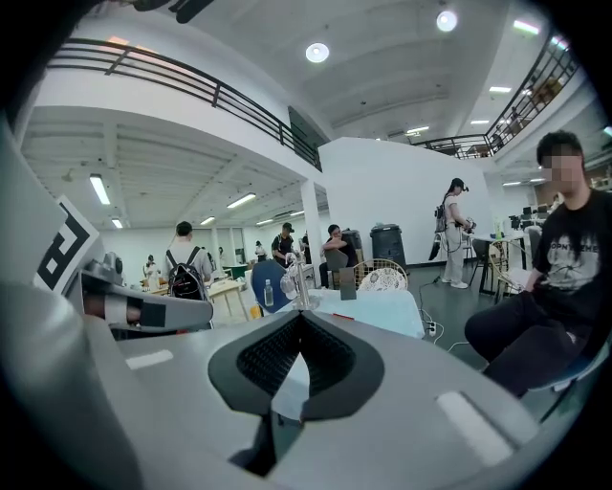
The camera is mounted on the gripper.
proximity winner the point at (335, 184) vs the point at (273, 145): The point at (273, 145)
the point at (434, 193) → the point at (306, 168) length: 2.74 m
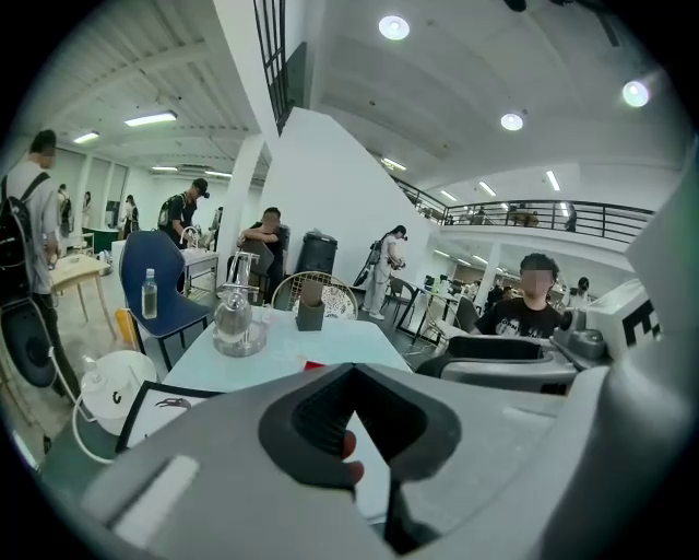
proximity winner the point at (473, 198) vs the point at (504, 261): The point at (504, 261)
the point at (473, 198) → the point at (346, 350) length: 6.35 m
